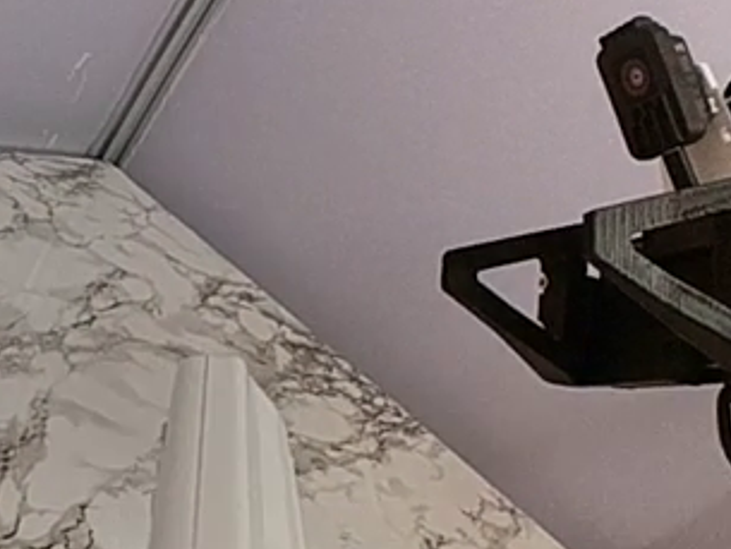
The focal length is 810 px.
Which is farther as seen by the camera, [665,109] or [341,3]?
[341,3]

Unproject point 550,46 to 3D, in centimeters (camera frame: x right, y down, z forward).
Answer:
(17.5, -20.9, 72.3)

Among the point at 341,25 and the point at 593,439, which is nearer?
the point at 593,439

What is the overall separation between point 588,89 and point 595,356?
1.486ft

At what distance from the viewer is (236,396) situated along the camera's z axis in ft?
0.435

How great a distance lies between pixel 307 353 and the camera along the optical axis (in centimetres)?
70.1

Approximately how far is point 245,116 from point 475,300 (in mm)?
569

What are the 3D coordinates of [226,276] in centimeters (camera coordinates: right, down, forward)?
(-12.7, 0.2, 73.4)

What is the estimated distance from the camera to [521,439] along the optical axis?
29.39 inches

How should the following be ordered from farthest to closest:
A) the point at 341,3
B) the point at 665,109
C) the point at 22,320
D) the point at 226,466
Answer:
the point at 341,3
the point at 22,320
the point at 665,109
the point at 226,466

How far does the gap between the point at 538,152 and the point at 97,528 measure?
0.530 meters

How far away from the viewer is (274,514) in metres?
0.109

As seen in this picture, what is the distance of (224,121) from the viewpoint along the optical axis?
2.721ft

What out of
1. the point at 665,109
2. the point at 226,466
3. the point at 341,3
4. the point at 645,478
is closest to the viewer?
the point at 226,466

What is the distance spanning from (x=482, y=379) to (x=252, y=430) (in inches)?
25.52

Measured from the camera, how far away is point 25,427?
1.226ft

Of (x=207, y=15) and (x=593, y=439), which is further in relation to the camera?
(x=207, y=15)

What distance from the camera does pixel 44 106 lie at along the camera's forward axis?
72.9 cm

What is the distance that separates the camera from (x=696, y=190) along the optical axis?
249 mm

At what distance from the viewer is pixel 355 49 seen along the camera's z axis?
782 millimetres

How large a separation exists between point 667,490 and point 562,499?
0.102 m

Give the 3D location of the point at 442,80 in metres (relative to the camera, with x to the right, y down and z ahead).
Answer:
(0.076, -0.184, 0.758)

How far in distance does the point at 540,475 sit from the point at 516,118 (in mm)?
331
